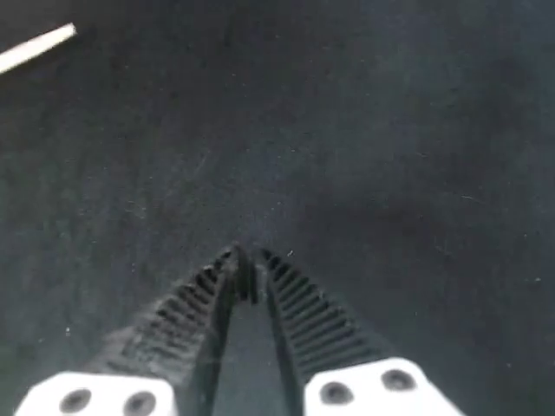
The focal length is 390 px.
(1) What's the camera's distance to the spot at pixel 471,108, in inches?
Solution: About 7.2 in
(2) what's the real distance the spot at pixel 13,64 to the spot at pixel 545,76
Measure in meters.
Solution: About 0.245 m
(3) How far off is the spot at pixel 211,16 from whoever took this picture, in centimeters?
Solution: About 18.1 cm
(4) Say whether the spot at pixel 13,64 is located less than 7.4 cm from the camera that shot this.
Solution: No
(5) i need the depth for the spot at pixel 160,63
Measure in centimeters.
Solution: About 17.8 cm
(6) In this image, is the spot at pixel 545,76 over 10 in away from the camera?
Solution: No
